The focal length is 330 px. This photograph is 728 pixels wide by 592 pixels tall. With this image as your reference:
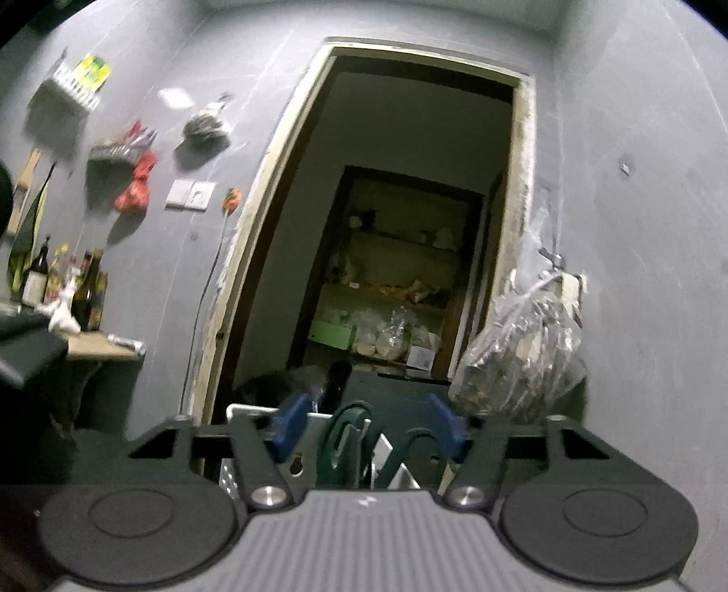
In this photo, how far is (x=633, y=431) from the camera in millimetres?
343

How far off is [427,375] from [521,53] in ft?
5.58

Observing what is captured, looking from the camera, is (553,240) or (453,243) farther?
(453,243)

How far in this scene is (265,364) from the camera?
202.0cm

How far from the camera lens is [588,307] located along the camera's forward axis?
57.0 centimetres

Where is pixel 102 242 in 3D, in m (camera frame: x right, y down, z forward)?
(-0.951, -0.262, 0.903)

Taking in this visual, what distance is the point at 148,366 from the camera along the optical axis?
84.3cm

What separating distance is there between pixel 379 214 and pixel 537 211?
1.47 metres

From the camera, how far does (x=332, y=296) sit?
6.932ft

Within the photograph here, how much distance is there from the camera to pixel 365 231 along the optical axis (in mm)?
2150

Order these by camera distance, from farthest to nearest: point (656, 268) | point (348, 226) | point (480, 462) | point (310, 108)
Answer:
1. point (348, 226)
2. point (310, 108)
3. point (656, 268)
4. point (480, 462)

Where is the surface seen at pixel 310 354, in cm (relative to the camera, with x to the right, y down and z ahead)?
(-36.5, 23.7, 205.8)

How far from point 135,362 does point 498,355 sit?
986mm

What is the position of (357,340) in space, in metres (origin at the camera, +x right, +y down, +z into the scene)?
(-0.072, 0.150, 2.080)

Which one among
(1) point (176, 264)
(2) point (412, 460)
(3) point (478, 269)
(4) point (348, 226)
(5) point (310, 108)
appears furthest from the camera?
(4) point (348, 226)

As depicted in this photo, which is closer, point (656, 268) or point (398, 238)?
point (656, 268)

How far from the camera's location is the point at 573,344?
18.51 inches

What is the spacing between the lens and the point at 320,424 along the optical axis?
0.22m

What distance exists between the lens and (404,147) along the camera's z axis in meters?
2.07

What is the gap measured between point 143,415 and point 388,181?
76.99 inches

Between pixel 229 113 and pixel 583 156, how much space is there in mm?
1082

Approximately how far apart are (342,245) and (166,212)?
134.0 centimetres

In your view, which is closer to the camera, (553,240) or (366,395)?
(553,240)
